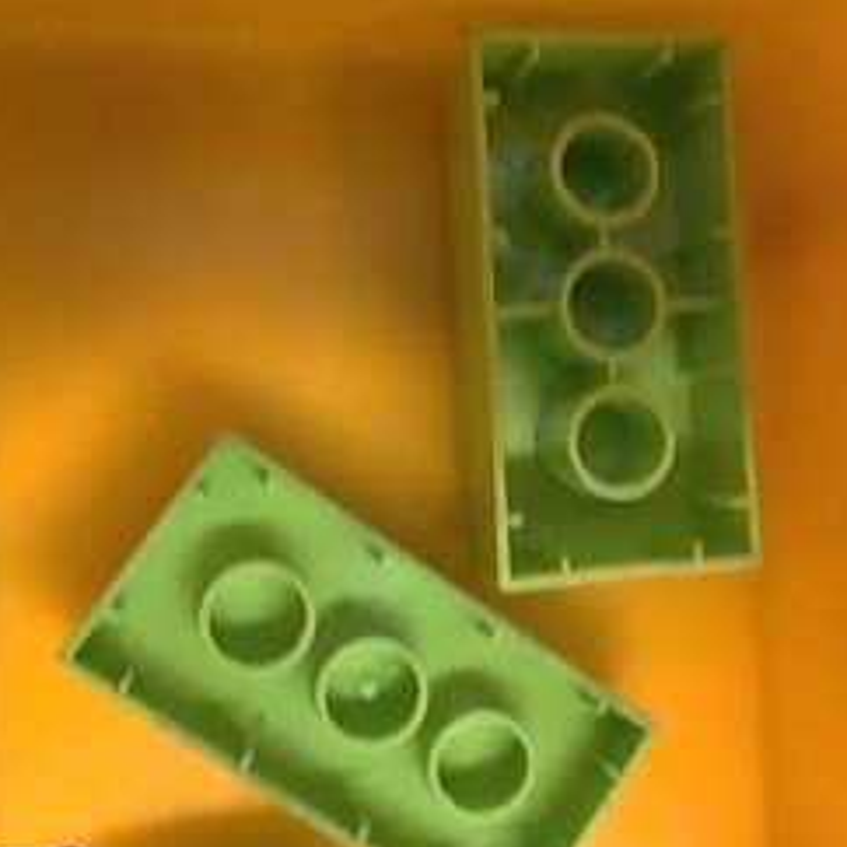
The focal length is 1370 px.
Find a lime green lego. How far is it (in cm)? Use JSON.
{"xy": [264, 624], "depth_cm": 14.6}
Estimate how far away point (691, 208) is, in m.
0.162
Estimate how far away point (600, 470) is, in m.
0.158
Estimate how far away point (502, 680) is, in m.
0.154
